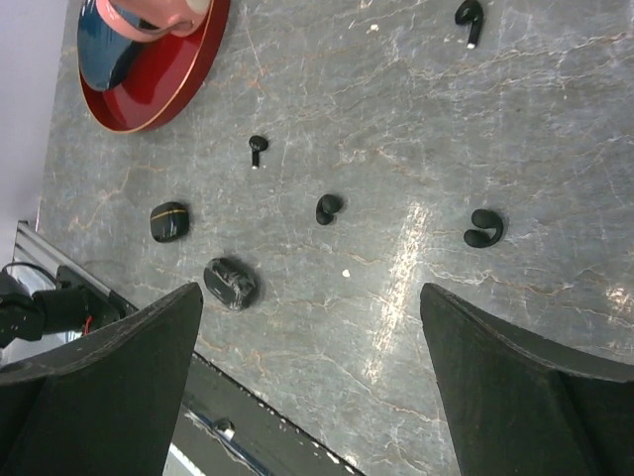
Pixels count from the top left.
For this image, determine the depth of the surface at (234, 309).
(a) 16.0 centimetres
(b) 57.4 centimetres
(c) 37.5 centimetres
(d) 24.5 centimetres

c

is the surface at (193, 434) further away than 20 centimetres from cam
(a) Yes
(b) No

a

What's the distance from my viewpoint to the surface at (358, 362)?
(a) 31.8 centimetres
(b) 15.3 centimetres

a

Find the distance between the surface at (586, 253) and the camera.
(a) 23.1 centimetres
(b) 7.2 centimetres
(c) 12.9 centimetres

a

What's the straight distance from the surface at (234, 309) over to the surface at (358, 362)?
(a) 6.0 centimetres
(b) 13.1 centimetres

b

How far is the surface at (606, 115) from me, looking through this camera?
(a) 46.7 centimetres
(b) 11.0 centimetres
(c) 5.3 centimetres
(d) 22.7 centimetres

d

